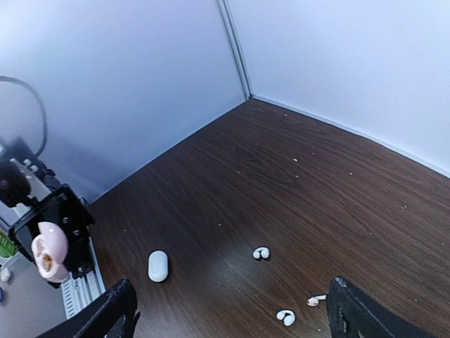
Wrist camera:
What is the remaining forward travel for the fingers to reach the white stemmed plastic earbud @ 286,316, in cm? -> The white stemmed plastic earbud @ 286,316: 12.8cm.
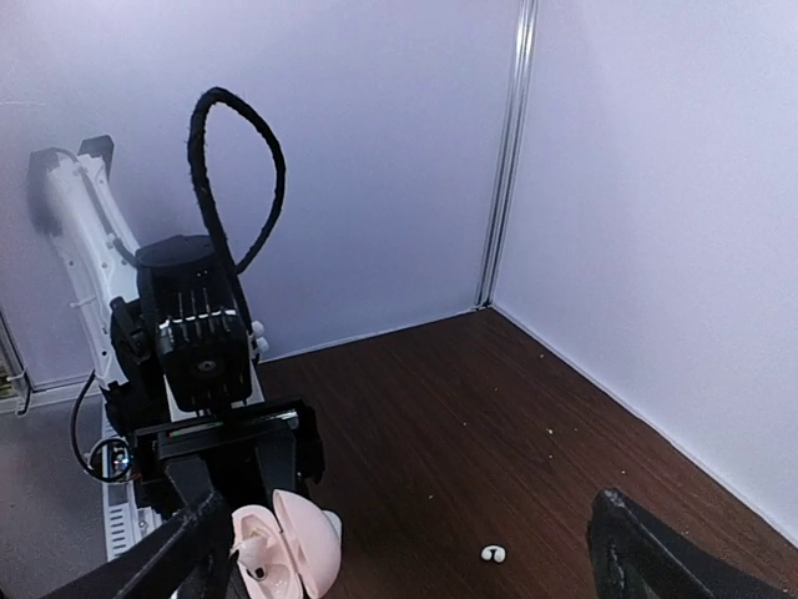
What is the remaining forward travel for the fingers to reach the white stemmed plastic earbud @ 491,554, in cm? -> The white stemmed plastic earbud @ 491,554: 21.3cm.
